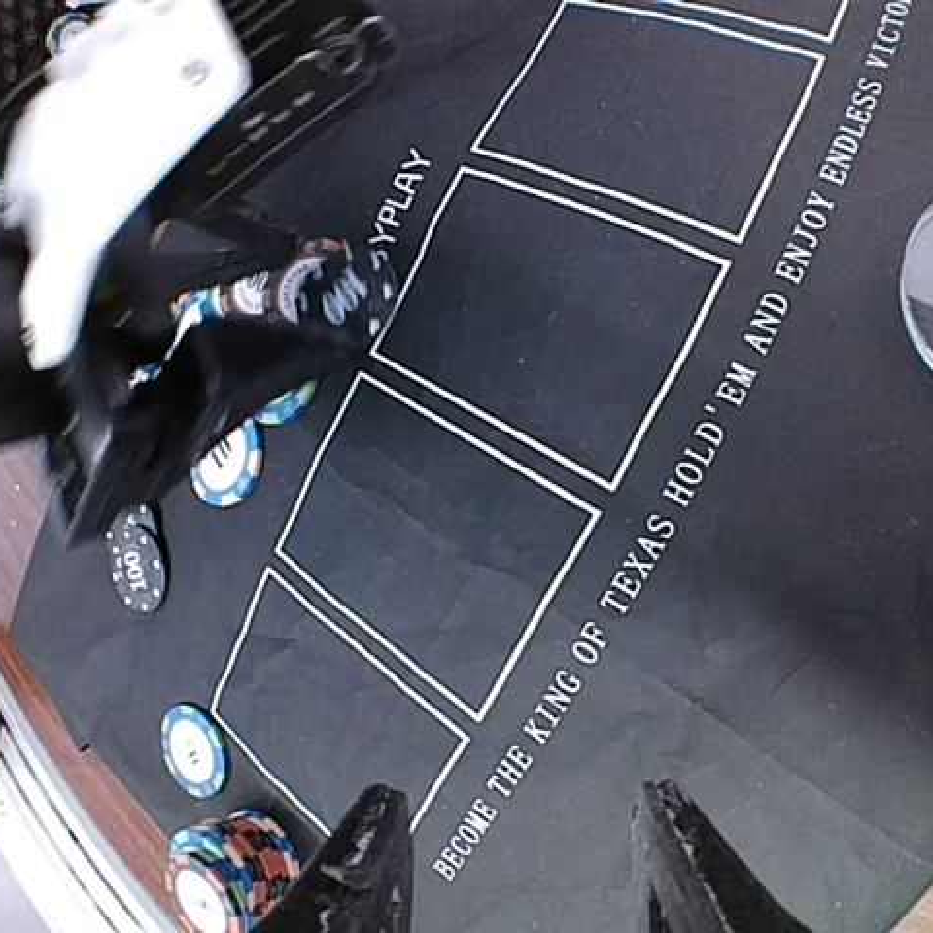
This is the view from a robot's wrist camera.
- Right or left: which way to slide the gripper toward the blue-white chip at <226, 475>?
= left
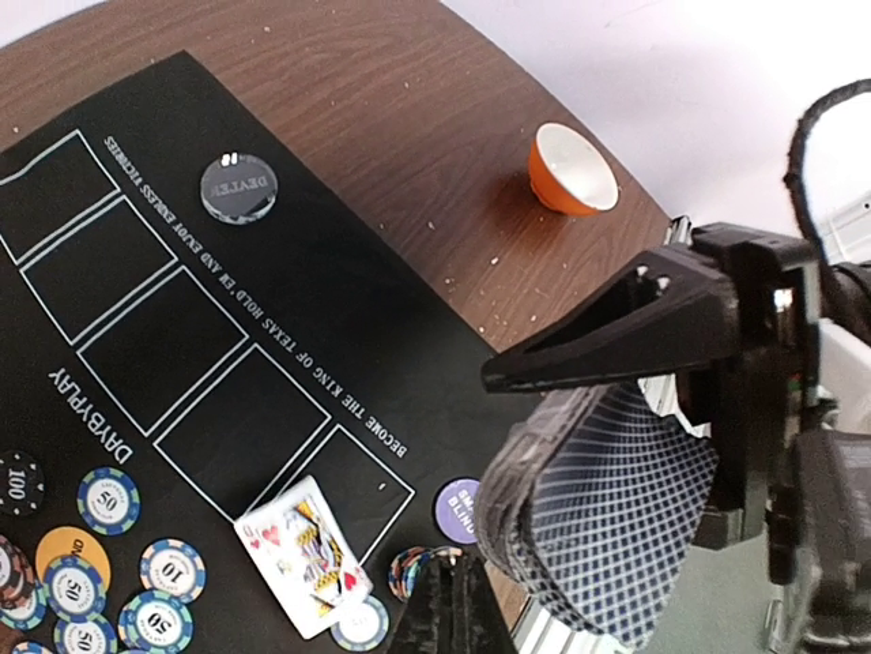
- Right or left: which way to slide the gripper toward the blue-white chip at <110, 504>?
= left
